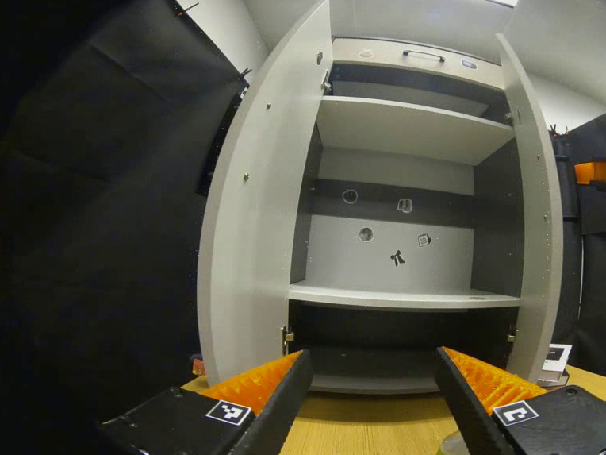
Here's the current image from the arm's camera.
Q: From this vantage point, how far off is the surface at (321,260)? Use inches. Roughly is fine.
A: 28 in
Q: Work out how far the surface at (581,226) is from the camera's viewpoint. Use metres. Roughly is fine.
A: 0.73 m
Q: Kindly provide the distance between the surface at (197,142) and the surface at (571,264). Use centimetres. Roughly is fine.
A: 191 cm
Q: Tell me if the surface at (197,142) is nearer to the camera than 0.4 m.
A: nope
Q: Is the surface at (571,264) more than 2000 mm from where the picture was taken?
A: nope
